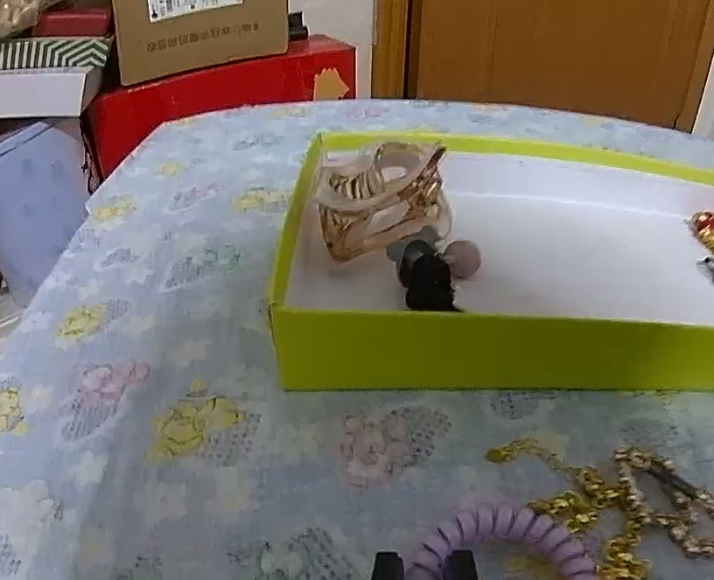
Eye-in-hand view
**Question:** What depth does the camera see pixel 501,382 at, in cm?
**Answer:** Approx. 16.7 centimeters.

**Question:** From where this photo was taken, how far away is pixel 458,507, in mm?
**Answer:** Approx. 135 millimeters.

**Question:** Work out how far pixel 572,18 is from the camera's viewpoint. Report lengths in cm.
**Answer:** Approx. 97.2 centimeters.

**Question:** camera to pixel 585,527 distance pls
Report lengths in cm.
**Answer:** Approx. 12.7 centimeters.

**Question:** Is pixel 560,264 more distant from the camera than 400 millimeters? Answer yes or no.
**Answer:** No.

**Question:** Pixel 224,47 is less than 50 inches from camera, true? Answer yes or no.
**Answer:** Yes.

